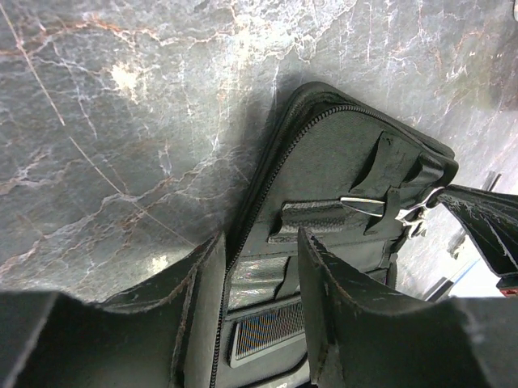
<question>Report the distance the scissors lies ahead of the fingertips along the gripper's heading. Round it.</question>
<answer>6 cm</answer>
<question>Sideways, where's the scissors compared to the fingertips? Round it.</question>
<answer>8 cm right</answer>
